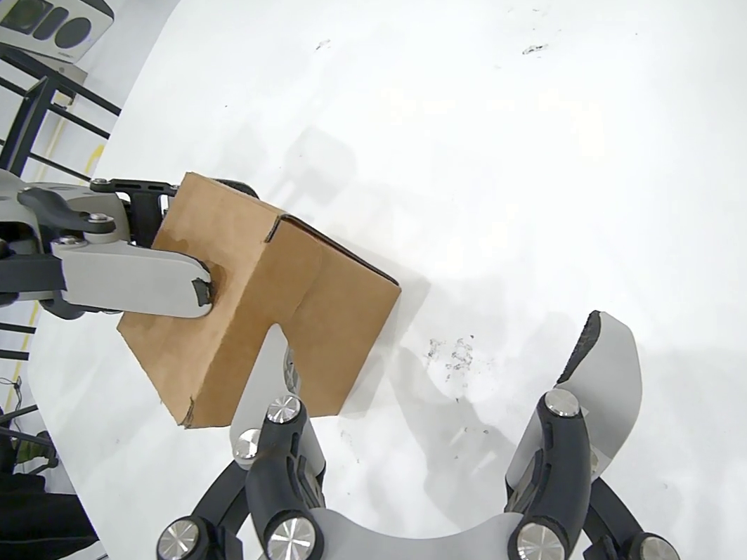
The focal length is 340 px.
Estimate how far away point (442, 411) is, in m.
0.159
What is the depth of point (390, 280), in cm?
17.8
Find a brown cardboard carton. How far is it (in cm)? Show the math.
Position in the image: (273, 269)
Endpoints: (196, 427), (299, 220)
Span in the image = √((299 - 196)² + (427 - 220)²) = 231 px
True span ≈ 8.2 cm
Depth = focal length · true span / span in the image = 340 · 8.2 / 231 = 12.1 cm
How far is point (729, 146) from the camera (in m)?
0.123
